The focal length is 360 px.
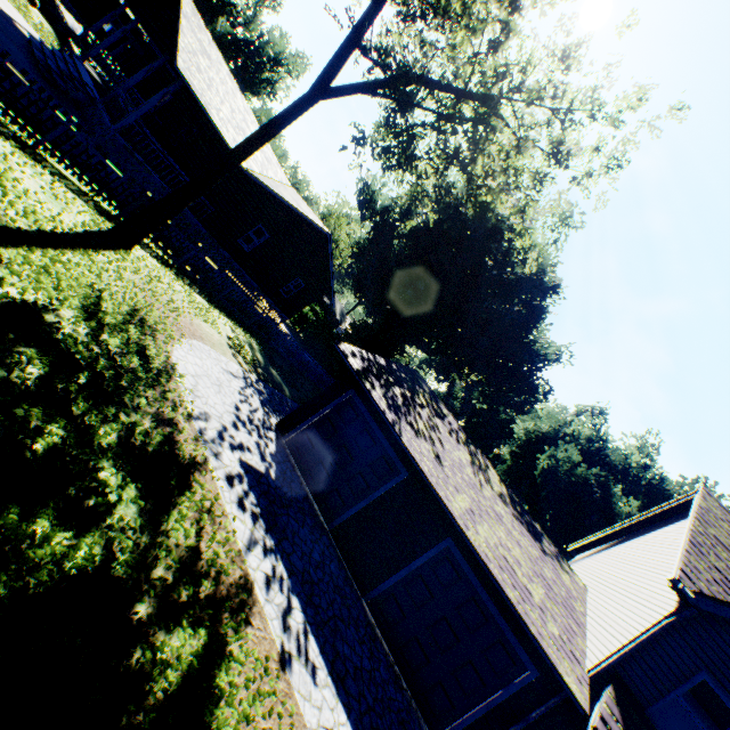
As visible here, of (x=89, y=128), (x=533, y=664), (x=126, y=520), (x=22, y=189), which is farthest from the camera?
(x=89, y=128)

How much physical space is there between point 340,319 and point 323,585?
2201 inches

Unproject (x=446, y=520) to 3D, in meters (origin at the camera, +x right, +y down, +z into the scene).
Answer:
(2.34, 4.46, 10.46)

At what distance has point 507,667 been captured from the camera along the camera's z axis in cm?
895

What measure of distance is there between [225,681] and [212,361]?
8445 mm

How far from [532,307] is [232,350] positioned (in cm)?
3369

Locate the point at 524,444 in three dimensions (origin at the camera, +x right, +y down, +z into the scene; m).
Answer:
(19.25, 9.59, 44.16)

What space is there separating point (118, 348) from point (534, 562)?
12.4 metres

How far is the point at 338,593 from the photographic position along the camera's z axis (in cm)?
912

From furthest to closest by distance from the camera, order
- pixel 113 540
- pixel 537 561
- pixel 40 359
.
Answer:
1. pixel 537 561
2. pixel 40 359
3. pixel 113 540

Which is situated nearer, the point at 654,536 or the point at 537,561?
the point at 537,561

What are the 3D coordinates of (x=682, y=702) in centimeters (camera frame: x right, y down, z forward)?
(689, 731, 791)

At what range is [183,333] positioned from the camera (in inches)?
414

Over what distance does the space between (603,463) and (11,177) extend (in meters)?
53.6

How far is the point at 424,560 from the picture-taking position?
10.2 metres

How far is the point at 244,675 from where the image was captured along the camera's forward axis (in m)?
5.06

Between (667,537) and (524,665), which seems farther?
(667,537)

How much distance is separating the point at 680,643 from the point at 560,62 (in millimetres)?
17100

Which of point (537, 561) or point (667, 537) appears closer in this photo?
point (537, 561)

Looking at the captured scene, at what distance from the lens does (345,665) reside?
741cm

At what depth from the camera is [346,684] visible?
23.1ft

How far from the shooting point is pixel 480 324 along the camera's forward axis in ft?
129

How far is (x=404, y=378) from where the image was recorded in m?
15.1
